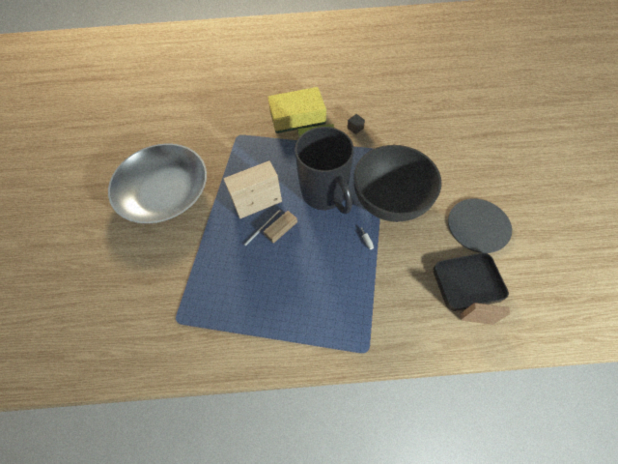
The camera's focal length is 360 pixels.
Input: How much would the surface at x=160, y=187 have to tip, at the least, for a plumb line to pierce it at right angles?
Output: Roughly 0 deg.
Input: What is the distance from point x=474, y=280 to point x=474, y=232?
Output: Roughly 0.080 m.
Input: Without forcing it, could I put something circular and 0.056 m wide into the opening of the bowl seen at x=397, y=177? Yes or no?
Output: Yes.
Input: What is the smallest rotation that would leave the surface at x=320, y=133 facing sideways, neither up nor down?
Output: Roughly 1 deg.
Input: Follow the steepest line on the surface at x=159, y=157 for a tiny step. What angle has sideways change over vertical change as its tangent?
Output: Roughly 52 deg.
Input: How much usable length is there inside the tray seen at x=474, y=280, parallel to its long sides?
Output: Roughly 0.084 m.
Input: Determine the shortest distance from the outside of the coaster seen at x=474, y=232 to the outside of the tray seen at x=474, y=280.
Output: Roughly 0.006 m.
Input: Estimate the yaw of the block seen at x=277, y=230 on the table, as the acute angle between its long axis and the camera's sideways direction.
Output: Roughly 45 deg.
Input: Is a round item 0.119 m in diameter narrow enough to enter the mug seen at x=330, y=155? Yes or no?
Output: No.
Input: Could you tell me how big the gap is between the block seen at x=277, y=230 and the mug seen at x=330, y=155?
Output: Roughly 0.035 m.
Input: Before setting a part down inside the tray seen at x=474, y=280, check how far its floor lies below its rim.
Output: Roughly 0.012 m.
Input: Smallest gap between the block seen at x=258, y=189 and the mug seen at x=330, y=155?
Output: Roughly 0.031 m.
